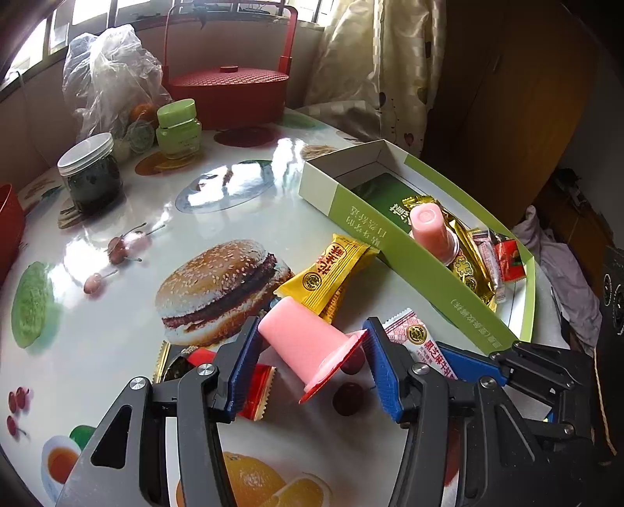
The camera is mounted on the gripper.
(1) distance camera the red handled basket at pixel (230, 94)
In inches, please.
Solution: 10.3 in.
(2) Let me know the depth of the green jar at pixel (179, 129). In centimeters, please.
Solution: 21.2 cm.
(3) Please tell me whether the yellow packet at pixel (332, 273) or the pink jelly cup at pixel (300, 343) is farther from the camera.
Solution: The yellow packet.
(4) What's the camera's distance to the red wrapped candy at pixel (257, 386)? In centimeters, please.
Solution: 10.0 cm.
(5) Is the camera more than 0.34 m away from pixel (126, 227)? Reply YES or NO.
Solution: NO.
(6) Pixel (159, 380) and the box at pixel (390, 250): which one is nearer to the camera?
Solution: Pixel (159, 380).
